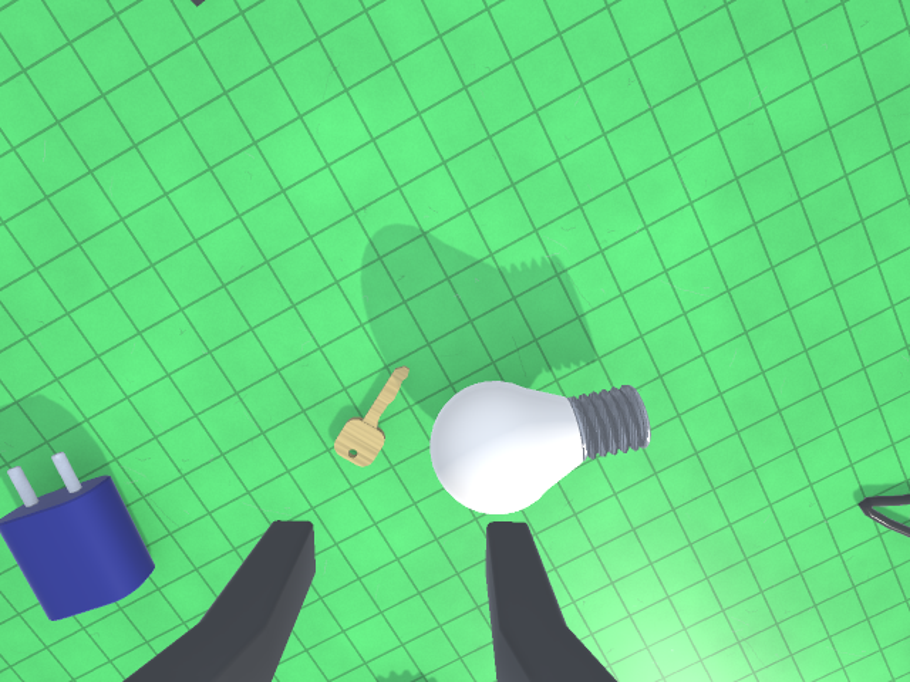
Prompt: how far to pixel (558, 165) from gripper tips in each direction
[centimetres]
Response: 5.4 cm to the right, 9.3 cm up and 11.5 cm forward

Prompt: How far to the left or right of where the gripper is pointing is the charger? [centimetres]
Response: 13.6 cm to the left

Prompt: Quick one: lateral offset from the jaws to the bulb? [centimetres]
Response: 3.7 cm to the right

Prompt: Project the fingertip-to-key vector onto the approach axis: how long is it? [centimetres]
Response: 10.7 cm

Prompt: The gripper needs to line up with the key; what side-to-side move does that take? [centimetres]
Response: 2.5 cm to the left

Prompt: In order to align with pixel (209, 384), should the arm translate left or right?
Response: left

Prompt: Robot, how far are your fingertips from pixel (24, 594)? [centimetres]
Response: 23.0 cm

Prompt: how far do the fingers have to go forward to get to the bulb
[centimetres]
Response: 6.7 cm

